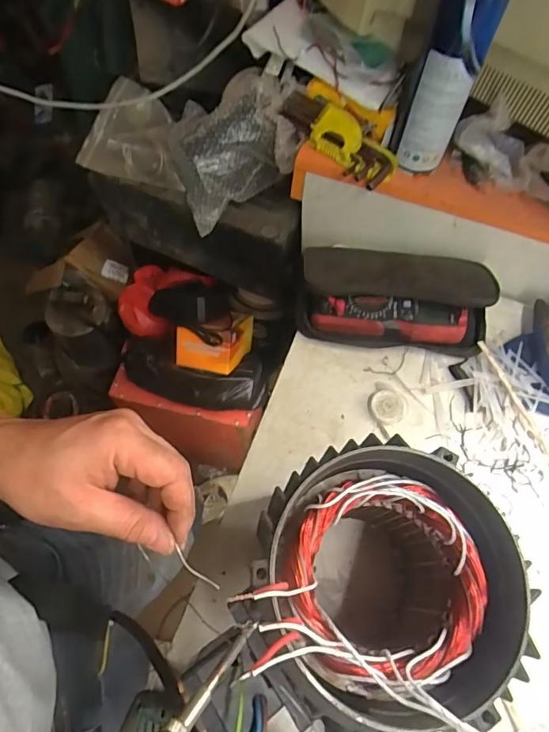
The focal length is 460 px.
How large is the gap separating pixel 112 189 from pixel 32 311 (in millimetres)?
812

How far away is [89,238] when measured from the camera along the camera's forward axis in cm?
105.3

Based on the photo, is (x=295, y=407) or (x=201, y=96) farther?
(x=201, y=96)

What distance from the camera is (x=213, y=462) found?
1.243 metres

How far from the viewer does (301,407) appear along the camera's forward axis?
1.803 ft

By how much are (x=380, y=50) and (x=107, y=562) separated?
2.234 ft

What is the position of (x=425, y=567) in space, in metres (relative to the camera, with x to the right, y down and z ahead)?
(0.123, 0.165, 0.377)

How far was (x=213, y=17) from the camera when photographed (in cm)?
60.8

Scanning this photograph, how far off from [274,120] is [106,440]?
1.574ft

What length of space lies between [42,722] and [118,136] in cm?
71.0

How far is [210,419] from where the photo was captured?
3.003ft

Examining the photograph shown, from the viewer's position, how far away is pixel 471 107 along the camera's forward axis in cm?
51.5

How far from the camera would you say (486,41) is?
44.7cm

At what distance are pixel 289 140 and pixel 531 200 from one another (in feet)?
0.988

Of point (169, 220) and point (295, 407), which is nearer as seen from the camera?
point (295, 407)

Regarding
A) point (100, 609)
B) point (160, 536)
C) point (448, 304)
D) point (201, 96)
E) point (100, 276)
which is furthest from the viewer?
point (100, 276)

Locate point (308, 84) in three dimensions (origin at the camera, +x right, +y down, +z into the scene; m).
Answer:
(0.042, -0.353, 0.578)

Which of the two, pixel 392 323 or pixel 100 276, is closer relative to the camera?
pixel 392 323

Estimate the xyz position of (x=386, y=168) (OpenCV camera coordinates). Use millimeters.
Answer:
(135, -238, 557)

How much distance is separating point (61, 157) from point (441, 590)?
1.669m

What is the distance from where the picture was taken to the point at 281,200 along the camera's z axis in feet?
2.260

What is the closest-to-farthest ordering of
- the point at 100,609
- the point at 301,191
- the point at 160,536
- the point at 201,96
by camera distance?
the point at 160,536, the point at 100,609, the point at 301,191, the point at 201,96

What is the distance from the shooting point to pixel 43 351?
4.008 ft
